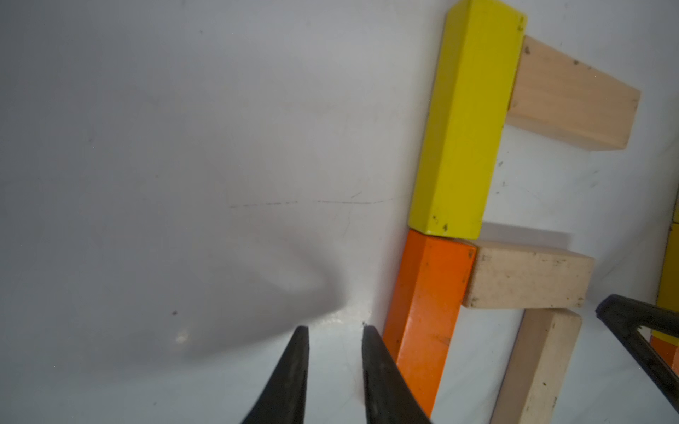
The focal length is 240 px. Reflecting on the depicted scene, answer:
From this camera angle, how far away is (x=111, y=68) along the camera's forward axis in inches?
2.83

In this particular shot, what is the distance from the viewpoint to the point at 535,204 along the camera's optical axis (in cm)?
13.2

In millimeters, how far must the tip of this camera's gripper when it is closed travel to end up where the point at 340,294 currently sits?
18

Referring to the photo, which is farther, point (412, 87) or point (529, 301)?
point (529, 301)

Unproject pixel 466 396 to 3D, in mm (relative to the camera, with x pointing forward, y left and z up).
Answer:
(141, -77, -106)

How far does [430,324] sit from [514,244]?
64 mm

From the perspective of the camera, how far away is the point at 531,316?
141 millimetres

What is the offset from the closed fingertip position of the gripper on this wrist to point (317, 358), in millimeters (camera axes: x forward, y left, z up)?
(13, 9, -14)

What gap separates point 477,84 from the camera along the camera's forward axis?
9.2 cm

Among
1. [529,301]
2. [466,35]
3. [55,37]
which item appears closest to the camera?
[55,37]

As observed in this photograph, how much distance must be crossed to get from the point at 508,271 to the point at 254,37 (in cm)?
14.4

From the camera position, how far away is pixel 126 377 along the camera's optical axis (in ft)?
0.28

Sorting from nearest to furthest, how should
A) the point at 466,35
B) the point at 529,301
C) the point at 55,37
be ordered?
the point at 55,37 < the point at 466,35 < the point at 529,301

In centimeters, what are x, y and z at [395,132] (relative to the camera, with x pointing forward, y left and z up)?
(10.0, -2.5, 2.9)

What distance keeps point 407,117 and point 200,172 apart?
8.3cm

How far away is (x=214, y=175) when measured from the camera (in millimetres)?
84

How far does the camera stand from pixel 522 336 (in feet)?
0.47

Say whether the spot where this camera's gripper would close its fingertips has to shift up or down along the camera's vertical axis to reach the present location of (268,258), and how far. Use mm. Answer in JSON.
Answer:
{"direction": "up", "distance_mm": 31}

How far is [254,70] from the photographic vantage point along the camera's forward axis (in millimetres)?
83

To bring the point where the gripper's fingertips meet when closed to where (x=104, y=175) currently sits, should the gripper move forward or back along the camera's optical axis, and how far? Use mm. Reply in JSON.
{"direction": "back", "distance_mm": 20}

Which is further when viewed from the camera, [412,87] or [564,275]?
[564,275]

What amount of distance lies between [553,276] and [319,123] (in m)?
0.14

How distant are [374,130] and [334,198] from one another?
0.03m

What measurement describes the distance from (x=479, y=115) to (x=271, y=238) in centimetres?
9.4

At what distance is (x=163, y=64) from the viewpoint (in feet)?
0.25

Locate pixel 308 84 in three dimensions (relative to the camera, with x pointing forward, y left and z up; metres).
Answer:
(0.088, 0.010, 0.042)
